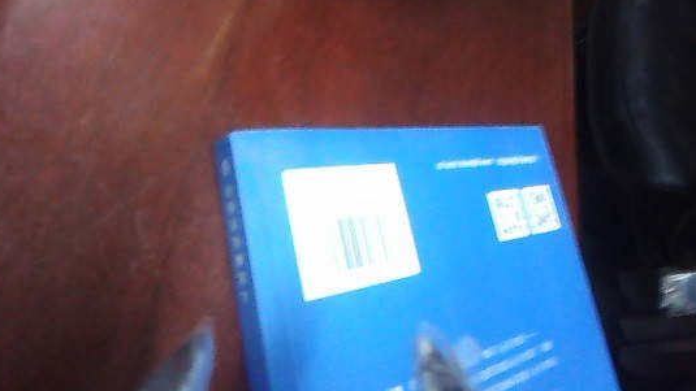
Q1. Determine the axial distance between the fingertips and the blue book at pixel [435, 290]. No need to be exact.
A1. 3in

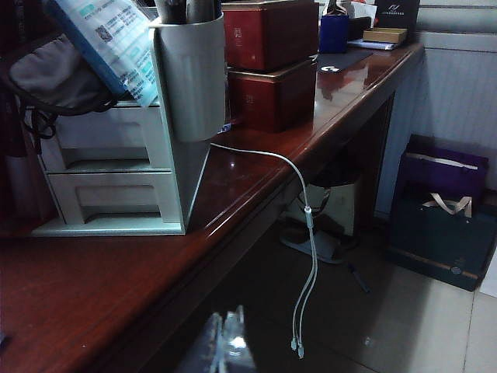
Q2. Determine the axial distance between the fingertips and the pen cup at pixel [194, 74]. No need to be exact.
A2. 8in

